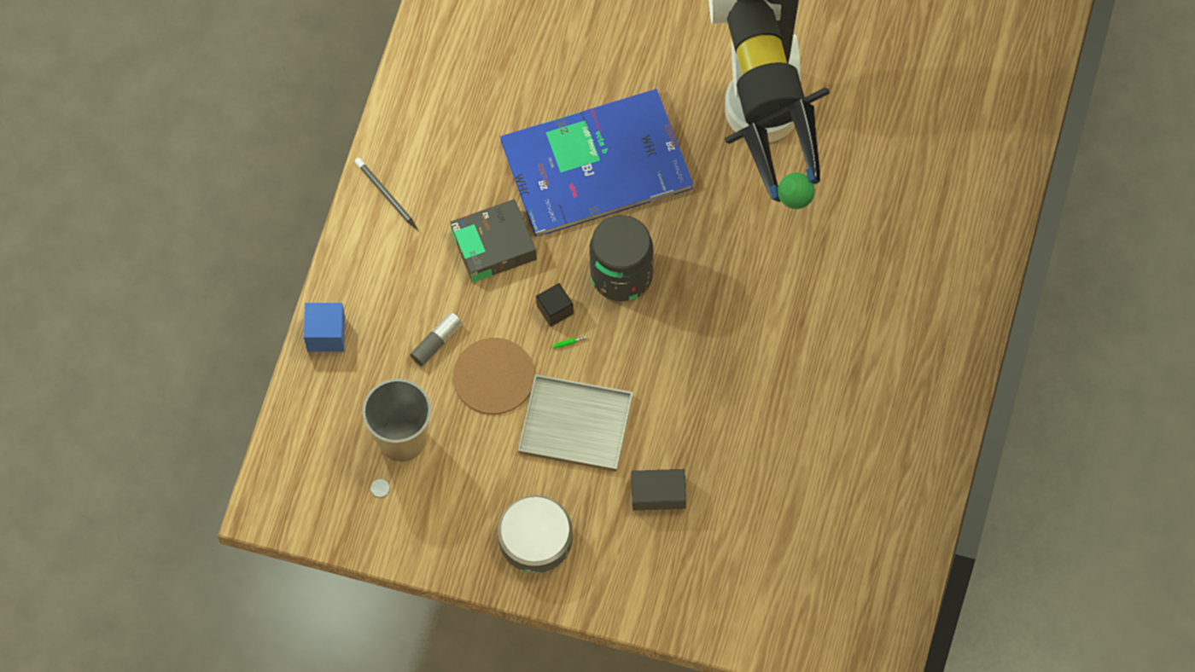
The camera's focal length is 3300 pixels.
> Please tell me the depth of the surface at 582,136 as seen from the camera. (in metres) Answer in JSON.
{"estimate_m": 3.97}
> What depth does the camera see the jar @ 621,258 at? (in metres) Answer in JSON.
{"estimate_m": 3.82}
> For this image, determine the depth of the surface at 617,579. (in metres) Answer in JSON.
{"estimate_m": 3.77}
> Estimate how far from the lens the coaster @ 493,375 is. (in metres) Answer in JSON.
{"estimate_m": 3.86}
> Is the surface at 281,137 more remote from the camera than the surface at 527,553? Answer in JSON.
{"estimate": true}
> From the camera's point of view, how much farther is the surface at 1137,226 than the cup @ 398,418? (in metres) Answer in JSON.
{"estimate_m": 0.76}
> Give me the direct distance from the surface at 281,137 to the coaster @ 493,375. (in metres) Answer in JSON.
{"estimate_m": 0.93}
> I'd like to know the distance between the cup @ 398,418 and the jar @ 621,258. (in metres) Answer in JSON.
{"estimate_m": 0.32}
